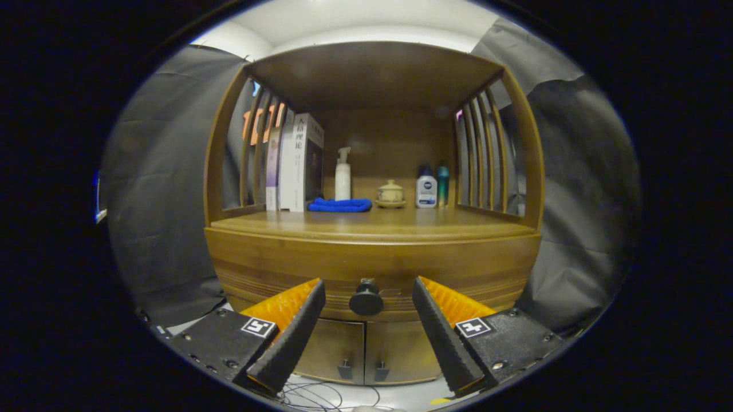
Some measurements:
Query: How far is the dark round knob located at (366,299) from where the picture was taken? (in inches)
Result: 6.6 in.
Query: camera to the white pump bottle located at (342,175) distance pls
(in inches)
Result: 19.8 in.
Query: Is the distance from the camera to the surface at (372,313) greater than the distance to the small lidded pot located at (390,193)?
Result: No.
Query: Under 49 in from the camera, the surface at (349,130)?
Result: Yes.
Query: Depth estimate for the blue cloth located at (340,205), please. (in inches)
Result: 16.2 in.
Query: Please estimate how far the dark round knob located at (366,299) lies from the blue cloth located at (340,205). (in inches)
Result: 10.9 in.
